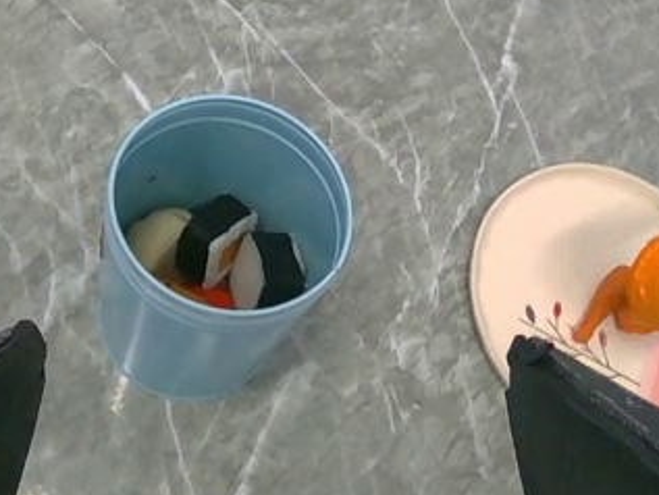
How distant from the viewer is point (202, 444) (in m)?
0.456

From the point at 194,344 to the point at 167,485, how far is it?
0.392ft

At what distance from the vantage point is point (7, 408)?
0.431 ft

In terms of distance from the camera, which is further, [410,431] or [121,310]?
[410,431]

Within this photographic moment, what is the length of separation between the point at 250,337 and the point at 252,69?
25.7 centimetres

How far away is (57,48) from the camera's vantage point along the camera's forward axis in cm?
52.7

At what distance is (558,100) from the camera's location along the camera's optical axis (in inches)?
24.80

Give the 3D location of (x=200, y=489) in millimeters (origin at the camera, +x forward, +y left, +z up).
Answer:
(446, 71, -134)

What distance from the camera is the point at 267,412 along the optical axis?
47.3 centimetres

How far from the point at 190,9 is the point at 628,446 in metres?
0.526

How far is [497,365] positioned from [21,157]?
12.71 inches

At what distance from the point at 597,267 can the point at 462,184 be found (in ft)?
0.360

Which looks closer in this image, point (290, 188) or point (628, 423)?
point (628, 423)

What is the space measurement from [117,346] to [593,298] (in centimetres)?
31.7

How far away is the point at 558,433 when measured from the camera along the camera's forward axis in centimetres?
12.1

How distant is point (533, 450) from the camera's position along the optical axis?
13.4 cm

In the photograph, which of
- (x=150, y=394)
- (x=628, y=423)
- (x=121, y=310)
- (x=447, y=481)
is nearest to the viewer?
(x=628, y=423)

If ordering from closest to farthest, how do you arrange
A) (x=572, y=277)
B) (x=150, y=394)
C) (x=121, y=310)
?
(x=121, y=310) < (x=150, y=394) < (x=572, y=277)

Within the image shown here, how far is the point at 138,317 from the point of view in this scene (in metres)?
0.370

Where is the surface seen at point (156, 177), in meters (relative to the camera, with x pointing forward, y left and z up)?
(0.409, 0.087, 0.035)

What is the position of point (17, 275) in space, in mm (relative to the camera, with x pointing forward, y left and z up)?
(463, 180, -16)

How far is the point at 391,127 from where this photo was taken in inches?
22.68

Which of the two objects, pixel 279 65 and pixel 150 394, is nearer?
pixel 150 394
